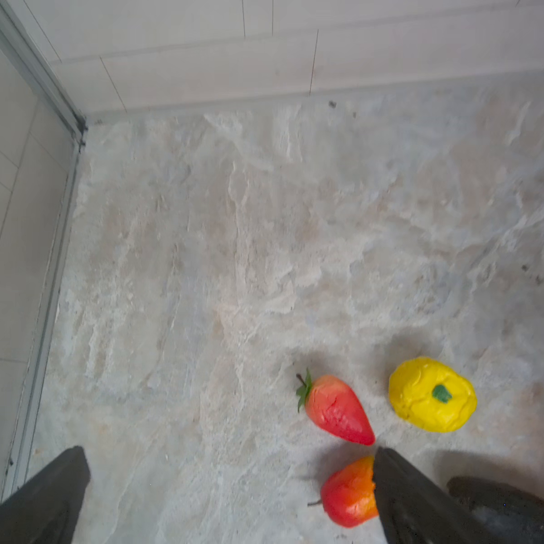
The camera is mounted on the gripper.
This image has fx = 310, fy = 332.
**Question:** Which way should the wrist shift in the image, right or left, to go from hovering above the bumpy yellow citrus to hovering above the strawberry at (337, 409)?
**Answer:** left

**Question:** Sweeping the bumpy yellow citrus away from the strawberry at (337, 409) means moving it which way in the image, left or right?
**Answer:** right

